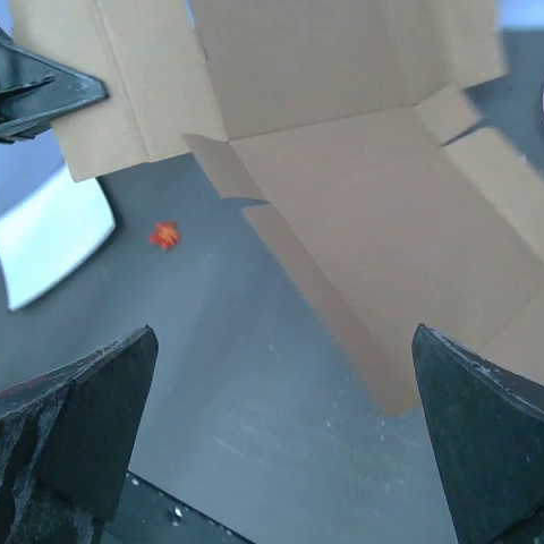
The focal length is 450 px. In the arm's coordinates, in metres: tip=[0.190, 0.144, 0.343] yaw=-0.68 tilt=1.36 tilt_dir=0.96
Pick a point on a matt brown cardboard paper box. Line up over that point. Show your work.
Matt brown cardboard paper box: pixel (275, 74)
Where the gripper would land: (400, 445)
Error right in the image ~ -0.048 m
Error up in the image ~ 0.281 m
Image right, in the arm's axes = (cos(yaw), sin(yaw)) = (cos(-0.68), sin(-0.68)) = (0.778, -0.629)
Image up, in the arm's axes = (-sin(yaw), cos(yaw)) = (0.629, 0.778)
Move = error right * image right + error up * image up = -0.048 * (0.778, -0.629) + 0.281 * (0.629, 0.778) = (0.139, 0.249) m
Target = tip + move = (0.190, 0.144) + (0.139, 0.249) = (0.329, 0.393) m
Length of the move = sqrt(0.139**2 + 0.249**2) = 0.285 m
Already lined up (within 0.02 m)? 0.285 >= 0.02, so no
